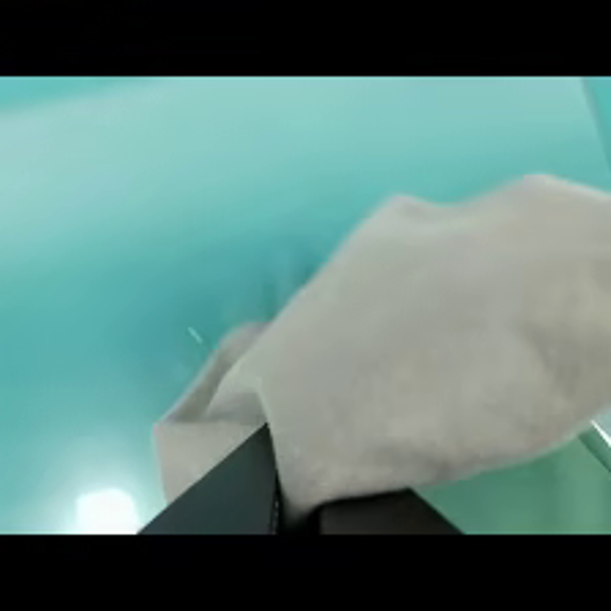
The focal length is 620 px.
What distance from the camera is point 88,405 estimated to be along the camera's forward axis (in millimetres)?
503

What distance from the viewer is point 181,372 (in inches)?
19.50
